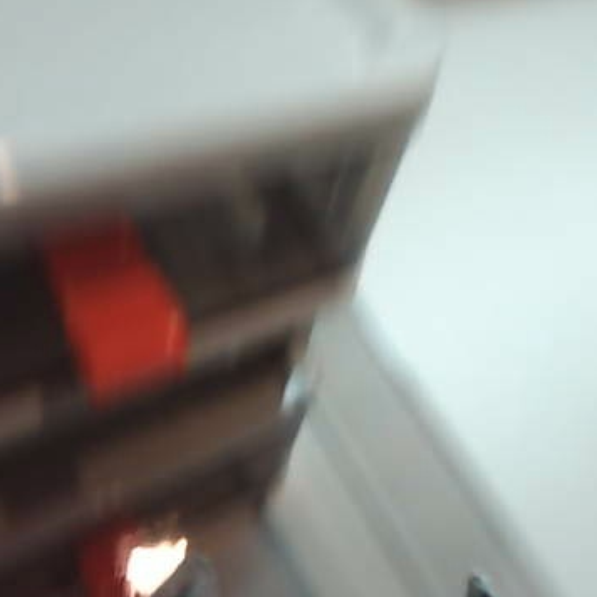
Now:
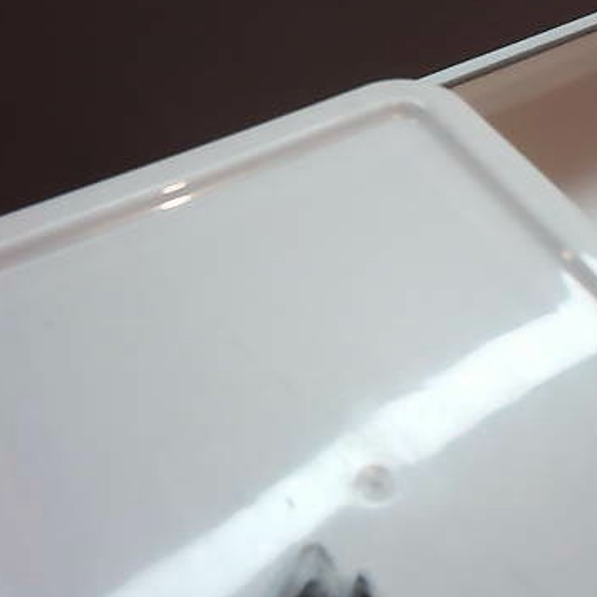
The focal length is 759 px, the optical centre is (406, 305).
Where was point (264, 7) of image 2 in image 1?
out of view
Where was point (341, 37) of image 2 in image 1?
out of view
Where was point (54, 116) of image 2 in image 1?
out of view
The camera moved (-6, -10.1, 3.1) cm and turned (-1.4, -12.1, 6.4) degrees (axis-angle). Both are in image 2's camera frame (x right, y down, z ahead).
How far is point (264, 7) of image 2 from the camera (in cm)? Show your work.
Same point in image 1: out of view, so can't triangulate
Depth ≈ 30.0 cm
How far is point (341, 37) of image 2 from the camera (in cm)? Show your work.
Same point in image 1: out of view, so can't triangulate
Depth ≈ 33.9 cm
